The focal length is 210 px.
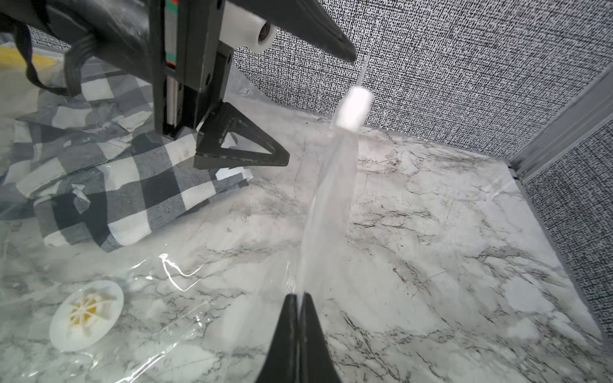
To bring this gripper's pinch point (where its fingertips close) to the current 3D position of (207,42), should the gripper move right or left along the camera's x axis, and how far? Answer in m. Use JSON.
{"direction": "left", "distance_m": 0.042}

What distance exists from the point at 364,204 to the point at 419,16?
11.97 inches

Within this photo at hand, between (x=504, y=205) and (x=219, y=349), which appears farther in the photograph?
(x=504, y=205)

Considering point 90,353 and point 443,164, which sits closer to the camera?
point 90,353

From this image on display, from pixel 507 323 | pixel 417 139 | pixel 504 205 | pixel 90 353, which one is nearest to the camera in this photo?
pixel 90 353

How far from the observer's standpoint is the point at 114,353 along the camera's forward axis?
0.194 metres

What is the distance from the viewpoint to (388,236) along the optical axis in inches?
11.77

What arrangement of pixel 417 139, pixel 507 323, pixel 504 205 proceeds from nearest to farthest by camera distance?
pixel 507 323 → pixel 504 205 → pixel 417 139

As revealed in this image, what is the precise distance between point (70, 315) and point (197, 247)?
0.121m

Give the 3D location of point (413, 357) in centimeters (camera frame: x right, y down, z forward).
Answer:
(11.6, 16.2, 21.7)

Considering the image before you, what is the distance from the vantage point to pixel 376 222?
311 millimetres

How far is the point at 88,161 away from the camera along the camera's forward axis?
0.825ft

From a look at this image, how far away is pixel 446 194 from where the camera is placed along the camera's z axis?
36.0 cm

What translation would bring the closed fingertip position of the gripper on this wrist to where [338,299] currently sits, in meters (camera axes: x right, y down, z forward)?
(0.045, 0.069, 0.148)

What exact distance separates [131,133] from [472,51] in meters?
0.545

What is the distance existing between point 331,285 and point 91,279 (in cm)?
25.9

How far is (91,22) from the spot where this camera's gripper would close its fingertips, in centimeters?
15.6

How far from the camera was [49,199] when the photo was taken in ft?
0.731

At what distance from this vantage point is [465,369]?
0.215 metres

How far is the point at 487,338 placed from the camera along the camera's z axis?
0.235m

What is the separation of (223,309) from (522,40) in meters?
0.561

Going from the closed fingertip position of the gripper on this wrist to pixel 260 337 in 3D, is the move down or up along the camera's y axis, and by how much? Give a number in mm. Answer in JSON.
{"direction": "down", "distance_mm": 90}

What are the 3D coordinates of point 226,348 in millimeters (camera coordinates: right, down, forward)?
(-69, 145, 205)

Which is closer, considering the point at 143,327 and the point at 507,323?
the point at 143,327

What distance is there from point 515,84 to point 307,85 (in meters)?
0.378

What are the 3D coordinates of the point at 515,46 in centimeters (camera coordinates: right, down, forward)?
(35.2, -21.0, 34.6)

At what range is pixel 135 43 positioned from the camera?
10.4cm
